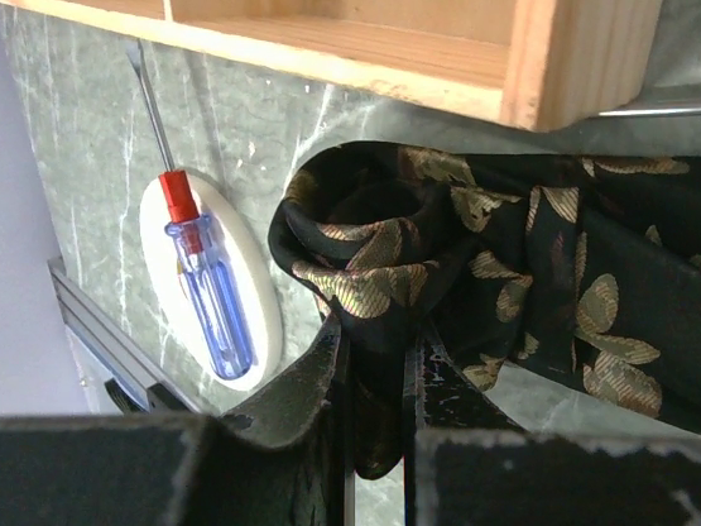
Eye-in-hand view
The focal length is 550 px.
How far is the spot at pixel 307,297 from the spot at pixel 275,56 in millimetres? 135 millimetres.
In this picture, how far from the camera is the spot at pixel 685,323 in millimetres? 109 millimetres.
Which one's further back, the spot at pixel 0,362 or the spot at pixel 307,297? The spot at pixel 0,362.
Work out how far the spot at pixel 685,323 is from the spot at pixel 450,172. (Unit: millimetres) 68 millimetres.
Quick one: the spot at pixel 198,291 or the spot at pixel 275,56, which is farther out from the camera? The spot at pixel 198,291.
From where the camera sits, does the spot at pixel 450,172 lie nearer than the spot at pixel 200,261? Yes.
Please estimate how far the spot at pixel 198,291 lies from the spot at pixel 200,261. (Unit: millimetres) 15 millimetres.
